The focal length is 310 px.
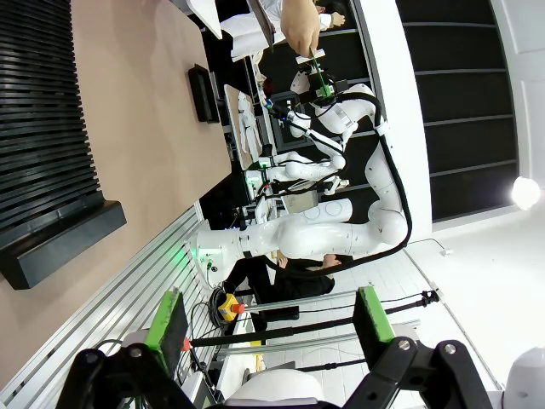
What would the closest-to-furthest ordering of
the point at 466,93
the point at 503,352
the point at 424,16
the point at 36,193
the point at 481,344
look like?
the point at 36,193 → the point at 503,352 → the point at 481,344 → the point at 424,16 → the point at 466,93

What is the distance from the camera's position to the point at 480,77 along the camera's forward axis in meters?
4.153

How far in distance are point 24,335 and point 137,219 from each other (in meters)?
0.284

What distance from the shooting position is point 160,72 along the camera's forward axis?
63.9cm

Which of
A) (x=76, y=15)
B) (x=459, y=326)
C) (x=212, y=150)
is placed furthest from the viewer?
(x=459, y=326)

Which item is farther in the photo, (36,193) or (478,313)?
(478,313)

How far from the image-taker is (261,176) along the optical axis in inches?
87.09

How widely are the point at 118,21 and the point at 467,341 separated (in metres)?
3.598

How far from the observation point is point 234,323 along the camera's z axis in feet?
4.016

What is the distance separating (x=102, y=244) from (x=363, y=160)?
5.023 m

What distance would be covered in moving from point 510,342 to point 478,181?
339.1 centimetres

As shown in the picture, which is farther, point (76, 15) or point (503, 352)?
point (503, 352)

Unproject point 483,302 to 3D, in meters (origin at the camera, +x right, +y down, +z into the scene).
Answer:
(2.563, 1.137, 3.006)

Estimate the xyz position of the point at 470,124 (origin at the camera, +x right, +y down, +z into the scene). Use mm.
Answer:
(3455, -1469, 4460)

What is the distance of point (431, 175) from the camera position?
481.5 centimetres

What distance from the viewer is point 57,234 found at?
0.237 metres

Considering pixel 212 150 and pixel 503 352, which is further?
pixel 503 352

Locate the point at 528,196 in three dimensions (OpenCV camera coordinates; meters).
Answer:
(2.575, -0.129, 2.330)

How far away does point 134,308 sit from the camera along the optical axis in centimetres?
63.0

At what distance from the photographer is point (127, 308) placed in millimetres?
606

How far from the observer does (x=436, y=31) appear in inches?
156.50

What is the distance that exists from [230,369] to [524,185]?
3118 mm

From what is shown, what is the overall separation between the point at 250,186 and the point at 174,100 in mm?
1484
